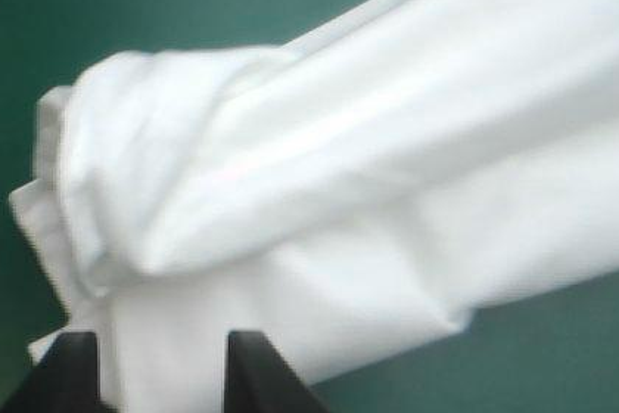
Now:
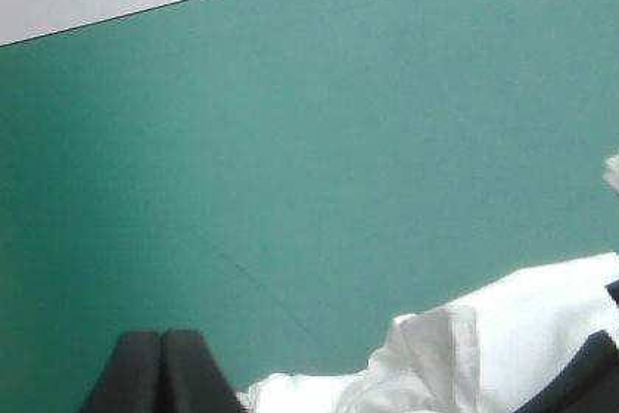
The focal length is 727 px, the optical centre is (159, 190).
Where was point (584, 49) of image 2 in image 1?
out of view
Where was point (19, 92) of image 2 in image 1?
out of view
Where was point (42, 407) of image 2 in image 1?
out of view
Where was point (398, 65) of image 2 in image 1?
out of view
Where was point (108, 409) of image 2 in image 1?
on the gripper
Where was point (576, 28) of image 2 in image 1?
out of view
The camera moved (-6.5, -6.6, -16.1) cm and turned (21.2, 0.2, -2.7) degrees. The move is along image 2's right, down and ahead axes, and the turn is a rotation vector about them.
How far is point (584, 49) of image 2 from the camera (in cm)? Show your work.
Match in image 1: out of view, so can't triangulate
Depth by eye ~ 53.5 cm
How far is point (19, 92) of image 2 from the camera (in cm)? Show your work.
Match in image 1: out of view, so can't triangulate
Depth by eye ~ 58.5 cm
